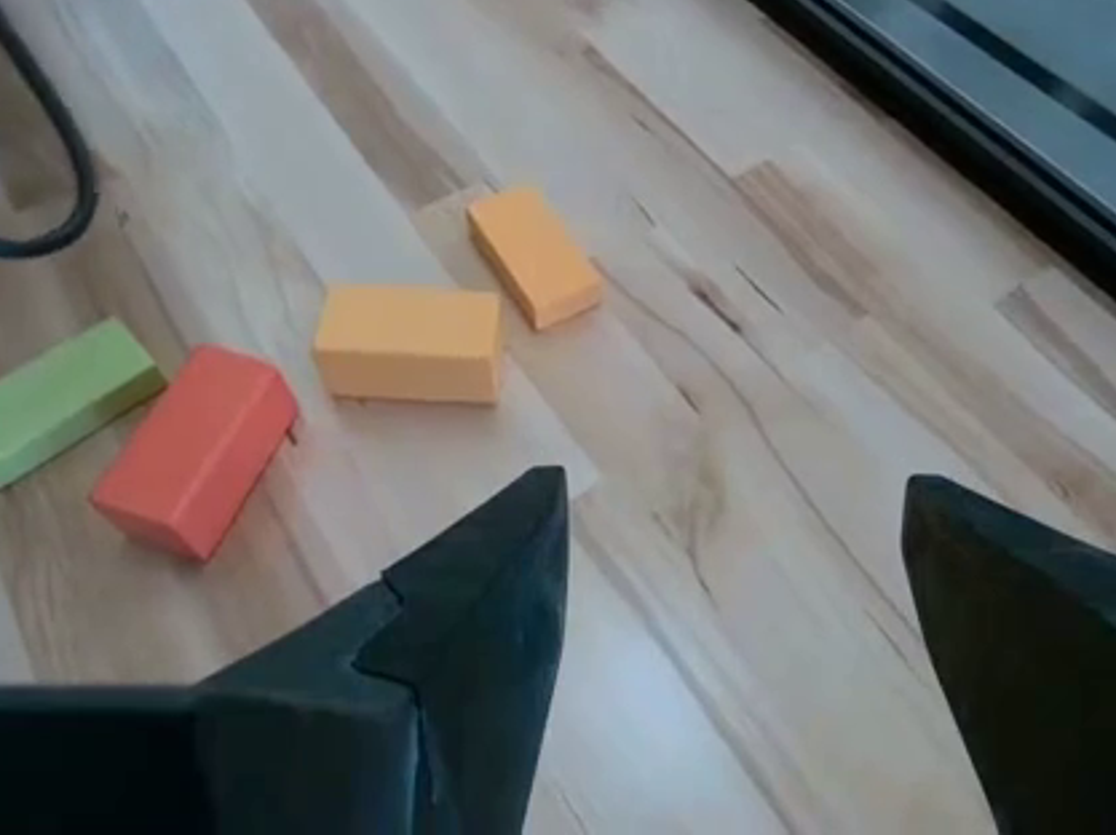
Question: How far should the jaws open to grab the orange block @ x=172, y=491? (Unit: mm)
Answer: 39 mm, roughly.

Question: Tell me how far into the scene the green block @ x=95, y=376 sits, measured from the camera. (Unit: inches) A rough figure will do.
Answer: I'd say 12 in.

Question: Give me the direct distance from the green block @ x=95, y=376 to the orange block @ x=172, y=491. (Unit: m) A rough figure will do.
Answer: Estimated: 0.07 m.

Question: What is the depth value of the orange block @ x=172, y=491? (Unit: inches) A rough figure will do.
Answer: Estimated at 10 in.

